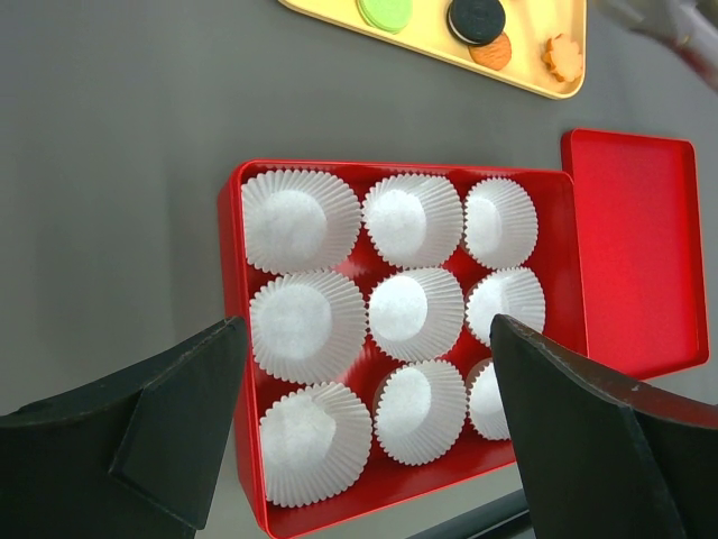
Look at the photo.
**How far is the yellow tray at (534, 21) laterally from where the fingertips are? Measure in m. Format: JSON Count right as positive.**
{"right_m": 0.150}

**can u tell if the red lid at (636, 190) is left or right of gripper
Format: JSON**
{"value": "right"}

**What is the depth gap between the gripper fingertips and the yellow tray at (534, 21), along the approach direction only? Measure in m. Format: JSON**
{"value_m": 0.347}

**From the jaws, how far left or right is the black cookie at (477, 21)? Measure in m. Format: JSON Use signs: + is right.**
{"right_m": 0.086}

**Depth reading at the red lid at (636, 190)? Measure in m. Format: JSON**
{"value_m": 0.449}

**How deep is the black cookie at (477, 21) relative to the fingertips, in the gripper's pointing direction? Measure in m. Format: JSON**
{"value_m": 0.292}

